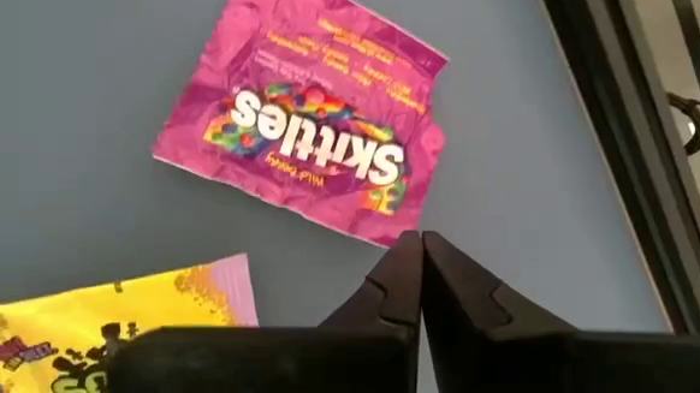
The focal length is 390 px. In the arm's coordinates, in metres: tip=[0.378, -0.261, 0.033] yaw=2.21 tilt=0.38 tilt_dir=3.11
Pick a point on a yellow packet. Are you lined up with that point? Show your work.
Yellow packet: pixel (114, 322)
Spot straight below the gripper: (398, 225)
Gap right in the image ≈ -0.086 m
Gap up in the image ≈ -0.024 m
Image right, in the arm's axes = (cos(yaw), sin(yaw)) = (cos(2.21), sin(2.21)) = (-0.597, 0.803)
Image up, in the arm's axes = (-sin(yaw), cos(yaw)) = (-0.803, -0.597)
Move = gap right × image right + gap up × image up = -0.086 × (-0.597, 0.803) + (-0.024) × (-0.803, -0.597) = (0.071, -0.055) m
Goal = tip + move = (0.378, -0.261) + (0.071, -0.055) = (0.449, -0.316) m
Distance to move = √(0.071² + (-0.055)²) = 0.090 m
Lined up (within 0.02 m)? 0.090 ≥ 0.02, so no
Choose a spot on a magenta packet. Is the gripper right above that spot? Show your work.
Magenta packet: pixel (307, 146)
Spot straight below the gripper: (398, 225)
Gap right in the image ≈ -0.031 m
Gap up in the image ≈ 0.028 m
Image right, in the arm's axes = (cos(yaw), sin(yaw)) = (cos(2.21), sin(2.21)) = (-0.597, 0.803)
Image up, in the arm's axes = (-sin(yaw), cos(yaw)) = (-0.803, -0.597)
Move = gap right × image right + gap up × image up = -0.031 × (-0.597, 0.803) + 0.028 × (-0.803, -0.597) = (-0.004, -0.042) m
Goal = tip + move = (0.378, -0.261) + (-0.004, -0.042) = (0.374, -0.303) m
Distance to move = √((-0.004)² + (-0.042)²) = 0.042 m
Lined up (within 0.02 m)? 0.042 ≥ 0.02, so no
